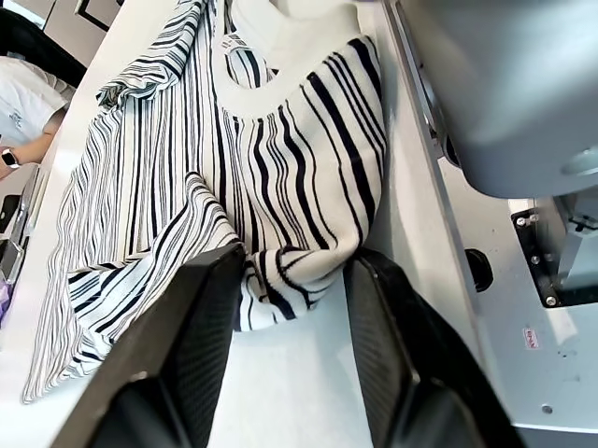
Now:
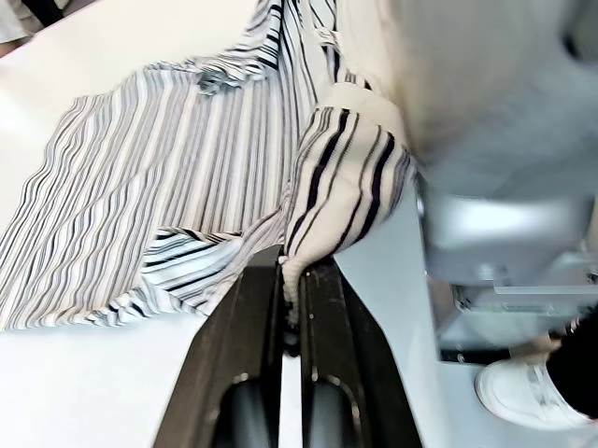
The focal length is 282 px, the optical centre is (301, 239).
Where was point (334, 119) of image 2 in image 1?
moved
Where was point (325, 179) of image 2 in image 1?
moved
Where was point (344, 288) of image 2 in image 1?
on the gripper
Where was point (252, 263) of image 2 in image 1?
on the gripper
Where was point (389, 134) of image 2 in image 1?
moved
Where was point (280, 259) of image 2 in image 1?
moved
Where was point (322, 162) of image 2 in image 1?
moved
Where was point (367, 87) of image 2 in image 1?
moved
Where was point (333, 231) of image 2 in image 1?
moved
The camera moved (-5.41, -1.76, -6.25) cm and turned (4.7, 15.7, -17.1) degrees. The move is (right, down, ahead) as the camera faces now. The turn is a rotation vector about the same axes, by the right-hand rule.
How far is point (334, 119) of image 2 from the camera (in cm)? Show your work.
In image 1: it moved, so can't triangulate
Depth: about 9.5 cm
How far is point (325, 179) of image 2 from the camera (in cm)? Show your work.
In image 1: it moved, so can't triangulate
Depth: about 8.5 cm
